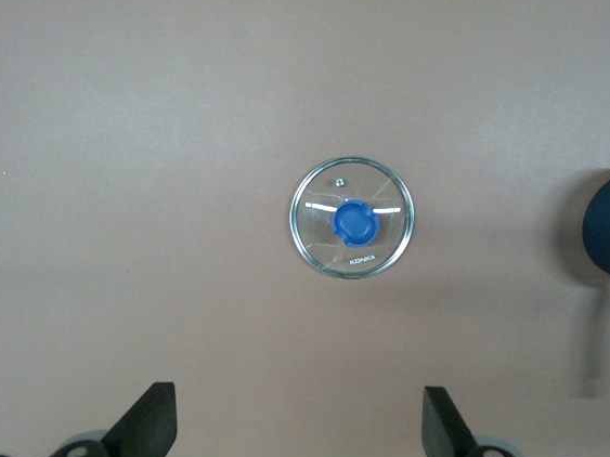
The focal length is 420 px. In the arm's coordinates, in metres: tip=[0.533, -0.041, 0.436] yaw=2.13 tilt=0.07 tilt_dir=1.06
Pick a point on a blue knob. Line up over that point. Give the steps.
Blue knob: pixel (355, 220)
Where the gripper would land: (309, 249)
Error right in the image: about 0.062 m
Error up in the image: about 0.044 m
Image right, in the arm's axes = (cos(yaw), sin(yaw)) = (cos(2.13), sin(2.13)) = (-0.531, 0.848)
Image up, in the arm's axes = (-sin(yaw), cos(yaw)) = (-0.848, -0.531)
Move = error right * image right + error up * image up = 0.062 * (-0.531, 0.848) + 0.044 * (-0.848, -0.531) = (-0.070, 0.029) m
Target = tip + move = (0.533, -0.041) + (-0.070, 0.029) = (0.463, -0.012) m
Distance to move = sqrt((-0.070)^2 + 0.029^2) = 0.076 m
Lined up before the move (within 0.02 m)? 0.076 >= 0.02, so no
